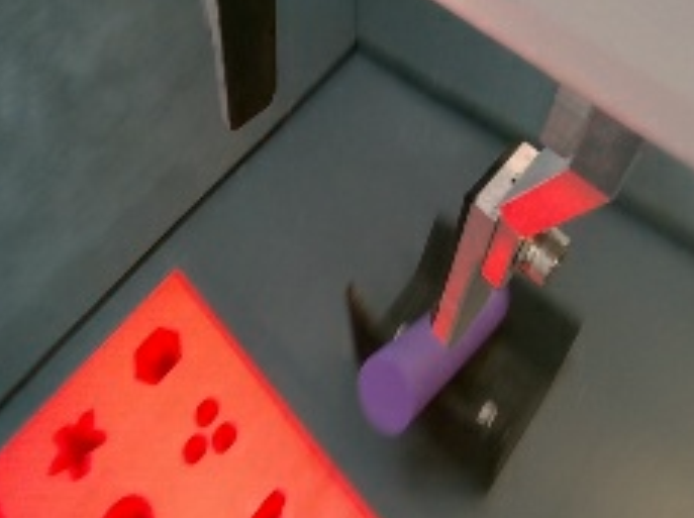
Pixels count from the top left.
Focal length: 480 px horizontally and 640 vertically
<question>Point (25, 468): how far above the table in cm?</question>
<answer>4.9 cm</answer>
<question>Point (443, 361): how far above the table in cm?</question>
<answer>9.1 cm</answer>
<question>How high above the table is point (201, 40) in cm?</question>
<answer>7.8 cm</answer>
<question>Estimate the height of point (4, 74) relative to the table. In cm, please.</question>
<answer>13.0 cm</answer>
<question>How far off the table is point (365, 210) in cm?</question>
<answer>0.0 cm</answer>
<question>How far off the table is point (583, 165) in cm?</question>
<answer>27.0 cm</answer>
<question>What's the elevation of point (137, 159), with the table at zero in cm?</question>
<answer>5.1 cm</answer>
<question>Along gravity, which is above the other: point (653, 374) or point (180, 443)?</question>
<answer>Point (180, 443)</answer>
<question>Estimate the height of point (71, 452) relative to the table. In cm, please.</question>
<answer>3.8 cm</answer>
